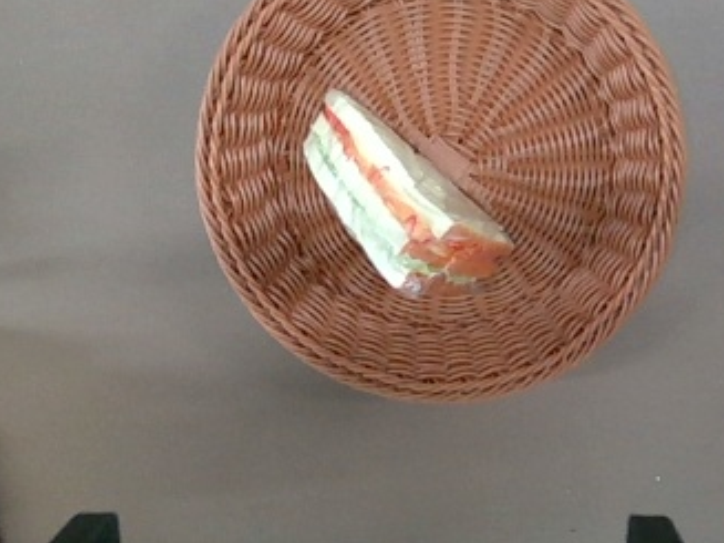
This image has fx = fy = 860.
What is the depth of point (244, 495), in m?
0.630
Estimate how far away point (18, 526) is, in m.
0.642
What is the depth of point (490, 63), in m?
0.538
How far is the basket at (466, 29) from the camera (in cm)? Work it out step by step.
Actual span ≈ 28.8 cm
Edge pixels: (198, 158), (683, 158)
Apparent span = 683 - 198 = 485 px
Distance from the camera = focal length · actual span / apparent span = 860 · 28.8 / 485 = 51.1 cm
